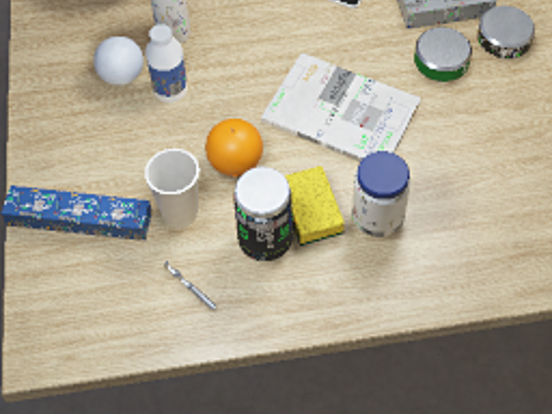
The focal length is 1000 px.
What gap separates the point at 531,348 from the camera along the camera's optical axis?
220.7 centimetres

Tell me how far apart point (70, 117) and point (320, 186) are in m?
0.390

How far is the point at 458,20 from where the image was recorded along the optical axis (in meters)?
1.545

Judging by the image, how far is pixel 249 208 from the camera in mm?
1241

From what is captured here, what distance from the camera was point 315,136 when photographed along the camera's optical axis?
143.0cm

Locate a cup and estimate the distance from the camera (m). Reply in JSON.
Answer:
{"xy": [173, 177], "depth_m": 1.357}

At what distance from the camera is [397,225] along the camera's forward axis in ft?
4.408

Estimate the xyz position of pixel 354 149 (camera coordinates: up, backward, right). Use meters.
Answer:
(0.081, -1.418, 0.112)

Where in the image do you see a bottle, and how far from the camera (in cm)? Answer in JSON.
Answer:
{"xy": [167, 65], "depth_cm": 140.6}

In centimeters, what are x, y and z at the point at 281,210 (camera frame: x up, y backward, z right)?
(-0.3, -124.8, 0.7)

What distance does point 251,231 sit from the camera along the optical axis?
50.28 inches

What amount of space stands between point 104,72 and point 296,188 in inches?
13.21

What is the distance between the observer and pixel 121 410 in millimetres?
2163

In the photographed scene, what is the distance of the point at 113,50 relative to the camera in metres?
1.442
